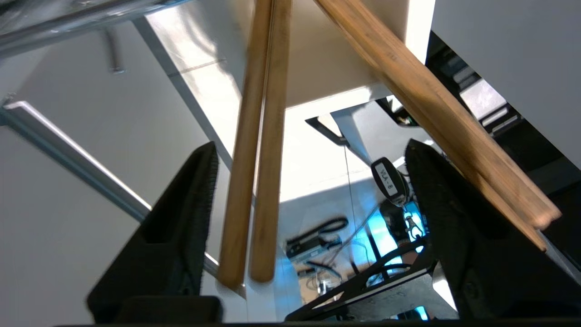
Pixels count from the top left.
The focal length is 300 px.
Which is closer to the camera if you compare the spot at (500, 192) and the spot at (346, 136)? The spot at (500, 192).
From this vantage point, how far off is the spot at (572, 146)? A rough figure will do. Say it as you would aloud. Twelve centimetres.
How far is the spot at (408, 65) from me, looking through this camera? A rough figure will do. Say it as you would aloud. Eleven centimetres.
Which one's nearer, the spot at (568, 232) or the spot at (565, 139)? The spot at (565, 139).
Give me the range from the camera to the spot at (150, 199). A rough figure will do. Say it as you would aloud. Forty-six centimetres.
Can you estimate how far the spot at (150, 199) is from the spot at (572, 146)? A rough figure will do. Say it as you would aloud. Forty-eight centimetres.
